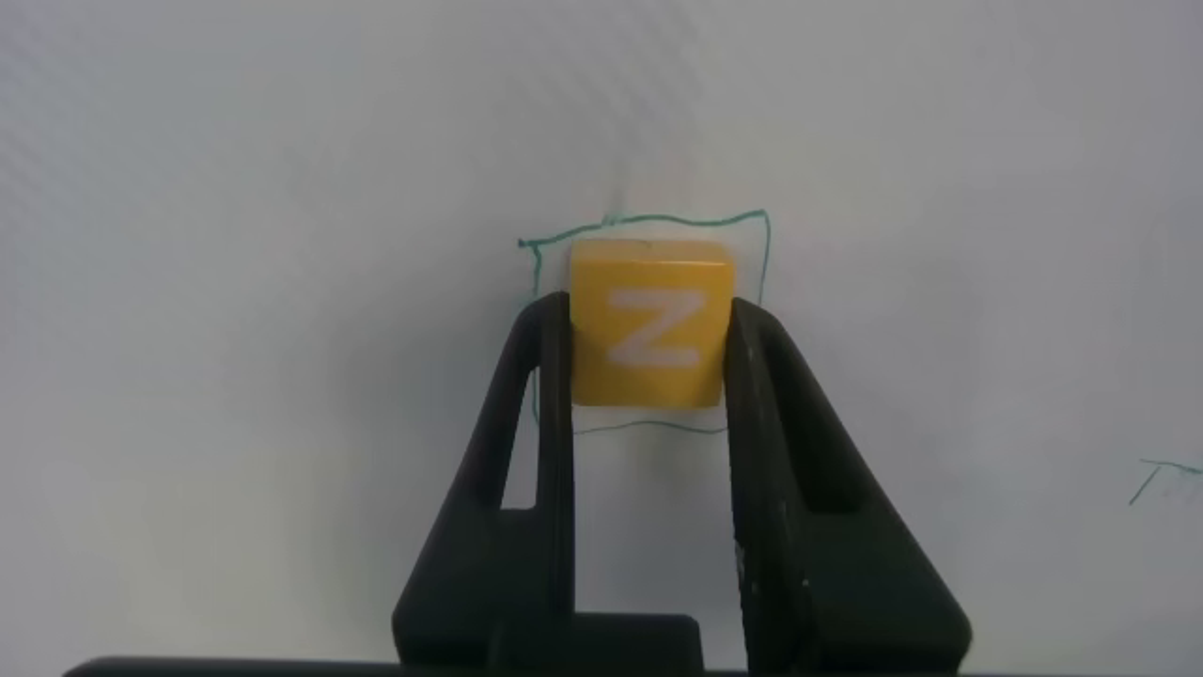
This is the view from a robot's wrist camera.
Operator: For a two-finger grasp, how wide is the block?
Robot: 1.1 in
